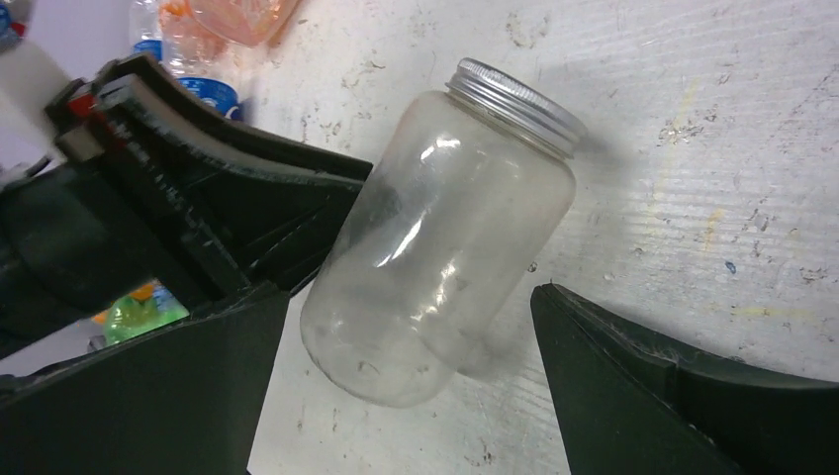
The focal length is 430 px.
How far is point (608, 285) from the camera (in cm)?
16.4
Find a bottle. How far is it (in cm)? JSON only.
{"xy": [461, 207], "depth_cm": 14.2}
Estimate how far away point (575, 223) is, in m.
0.176
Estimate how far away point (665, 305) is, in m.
0.151
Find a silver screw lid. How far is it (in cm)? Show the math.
Position in the image: (511, 101)
Edge pixels: (458, 68), (577, 144)
Apparent size = √((577 - 458)² + (144 - 68)²) = 141 px
Real size ≈ 4.7 cm
Distance from the camera = focal length × real size / apparent size = 430 × 4.7 / 141 = 14.3 cm
